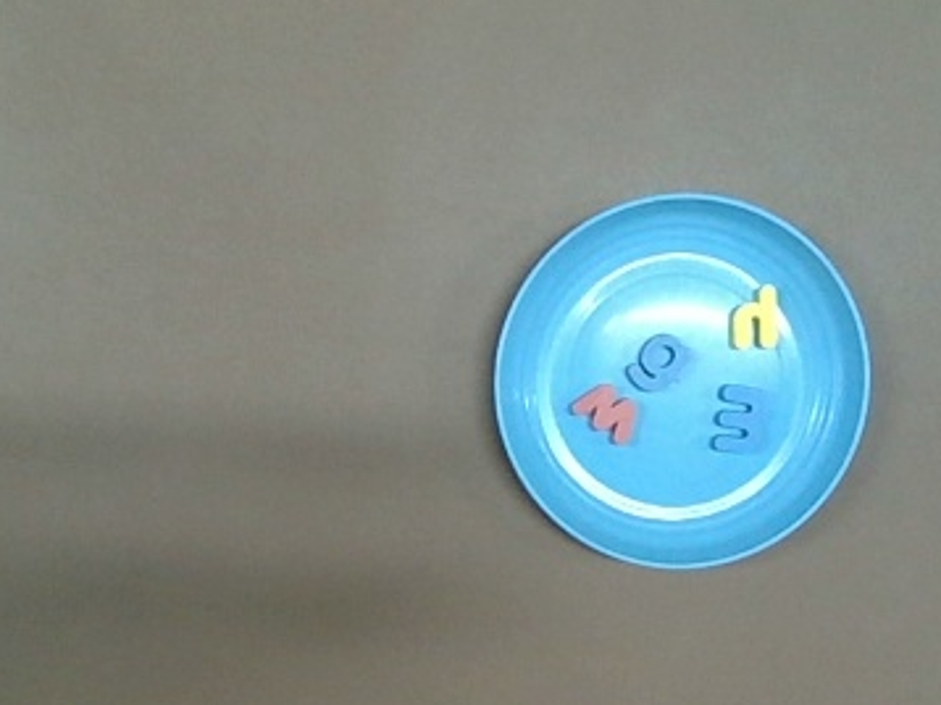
Which way, left or right, is the correct direction to pan the camera to centre the round shallow blue plate at pixel (682, 348)?
[A] right [B] left
Answer: A
To set a sponge in the opposite half of the image from the round shallow blue plate at pixel (682, 348), should the robot put it in the right or left half?
[A] right [B] left
Answer: B
